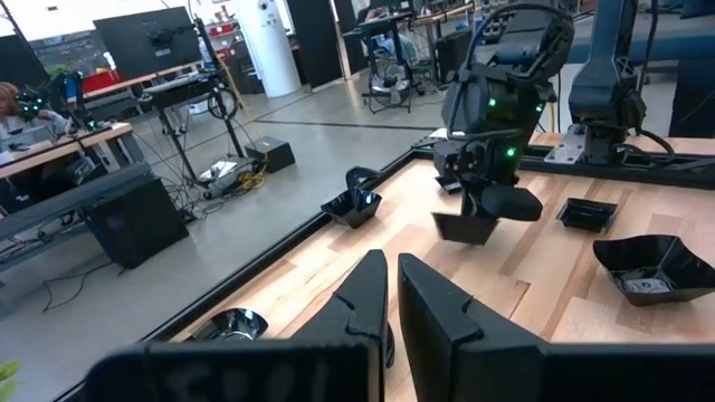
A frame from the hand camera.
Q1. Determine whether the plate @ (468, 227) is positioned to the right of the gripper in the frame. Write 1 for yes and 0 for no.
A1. 1

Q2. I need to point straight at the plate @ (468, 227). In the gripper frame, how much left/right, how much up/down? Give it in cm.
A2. right by 13.5cm; down by 14.1cm

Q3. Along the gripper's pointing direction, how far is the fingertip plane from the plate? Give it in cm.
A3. 35.4cm

